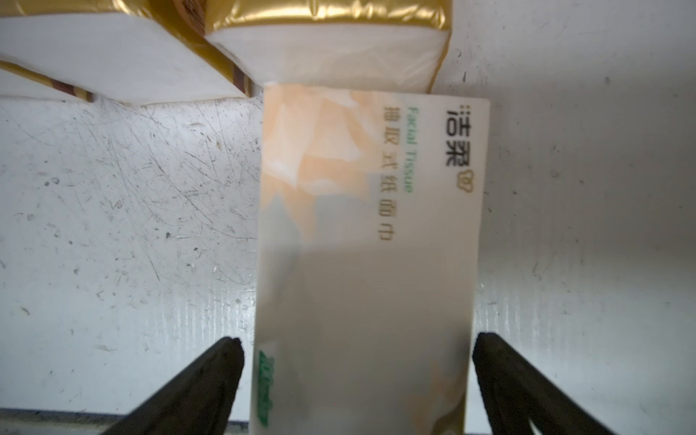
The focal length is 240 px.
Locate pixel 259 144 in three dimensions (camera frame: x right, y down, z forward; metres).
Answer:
(-0.060, -0.041, 0.155)

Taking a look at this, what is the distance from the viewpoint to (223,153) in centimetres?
15.6

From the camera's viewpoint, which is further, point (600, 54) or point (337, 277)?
point (600, 54)

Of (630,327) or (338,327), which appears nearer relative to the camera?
(338,327)

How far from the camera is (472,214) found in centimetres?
9.3

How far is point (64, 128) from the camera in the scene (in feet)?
0.538

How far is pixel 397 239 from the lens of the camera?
0.094m

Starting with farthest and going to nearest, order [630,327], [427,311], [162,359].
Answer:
[162,359] → [630,327] → [427,311]

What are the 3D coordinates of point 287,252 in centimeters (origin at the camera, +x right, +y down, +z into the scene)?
(-2.6, 1.4, 9.6)

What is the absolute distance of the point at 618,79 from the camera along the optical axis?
0.457ft

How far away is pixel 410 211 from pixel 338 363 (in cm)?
6.2

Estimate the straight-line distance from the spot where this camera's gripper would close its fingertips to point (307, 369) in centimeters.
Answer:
2.0

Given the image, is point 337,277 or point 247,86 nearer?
point 337,277

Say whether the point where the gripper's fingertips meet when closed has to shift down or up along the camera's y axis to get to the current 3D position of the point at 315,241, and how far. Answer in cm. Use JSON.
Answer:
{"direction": "up", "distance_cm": 4.0}

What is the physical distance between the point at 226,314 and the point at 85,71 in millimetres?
140

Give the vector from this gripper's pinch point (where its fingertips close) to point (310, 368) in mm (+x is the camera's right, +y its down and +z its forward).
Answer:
(-18, 6, 1)

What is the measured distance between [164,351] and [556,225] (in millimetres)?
255

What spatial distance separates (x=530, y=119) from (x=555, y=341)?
12.2cm

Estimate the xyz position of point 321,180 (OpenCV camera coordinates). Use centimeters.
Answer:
(-1.2, -1.2, 9.5)

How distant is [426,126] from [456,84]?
0.243ft

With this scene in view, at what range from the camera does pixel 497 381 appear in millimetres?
83

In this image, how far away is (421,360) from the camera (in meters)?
0.093

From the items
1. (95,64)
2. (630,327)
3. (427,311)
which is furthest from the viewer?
(630,327)

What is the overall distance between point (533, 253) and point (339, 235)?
12.2 centimetres

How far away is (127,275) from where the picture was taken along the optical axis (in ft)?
0.527

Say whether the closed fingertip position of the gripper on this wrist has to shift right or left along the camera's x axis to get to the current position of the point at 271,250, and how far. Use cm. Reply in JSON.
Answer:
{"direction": "left", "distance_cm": 3.3}

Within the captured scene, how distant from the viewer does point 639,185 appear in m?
0.138
